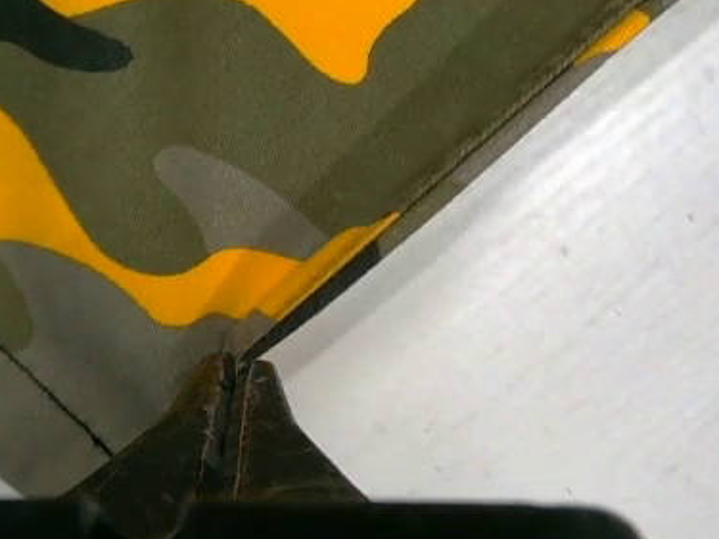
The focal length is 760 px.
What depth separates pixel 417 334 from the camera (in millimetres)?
173

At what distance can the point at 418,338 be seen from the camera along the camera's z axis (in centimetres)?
17.3

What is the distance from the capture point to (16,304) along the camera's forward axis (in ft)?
0.495

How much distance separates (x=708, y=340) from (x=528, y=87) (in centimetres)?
7.5

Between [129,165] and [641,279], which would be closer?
[129,165]

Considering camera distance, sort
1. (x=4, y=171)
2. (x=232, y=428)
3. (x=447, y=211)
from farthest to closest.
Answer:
(x=447, y=211), (x=4, y=171), (x=232, y=428)

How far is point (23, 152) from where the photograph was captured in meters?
0.147

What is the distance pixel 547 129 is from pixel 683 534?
0.107 m

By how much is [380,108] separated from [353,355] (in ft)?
0.179

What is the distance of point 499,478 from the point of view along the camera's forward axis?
18.2 centimetres

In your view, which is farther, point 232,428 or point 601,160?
point 601,160

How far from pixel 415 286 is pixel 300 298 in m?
0.026

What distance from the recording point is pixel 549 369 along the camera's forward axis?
0.181 meters

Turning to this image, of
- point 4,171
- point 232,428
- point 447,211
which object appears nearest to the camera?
point 232,428

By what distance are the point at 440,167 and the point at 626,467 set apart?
0.087m

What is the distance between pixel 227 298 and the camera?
0.160 metres

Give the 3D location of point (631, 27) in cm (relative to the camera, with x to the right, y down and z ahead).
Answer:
(5.8, -5.2, 17.2)

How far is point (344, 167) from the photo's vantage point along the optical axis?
162mm

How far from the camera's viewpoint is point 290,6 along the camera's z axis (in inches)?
6.11

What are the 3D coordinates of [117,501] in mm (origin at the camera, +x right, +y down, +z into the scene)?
(-25, 24, 75)

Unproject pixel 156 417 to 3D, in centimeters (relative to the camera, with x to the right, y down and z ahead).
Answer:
(-4.4, 3.2, 16.0)

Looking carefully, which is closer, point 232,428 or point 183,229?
point 232,428

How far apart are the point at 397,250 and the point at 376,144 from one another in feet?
0.077
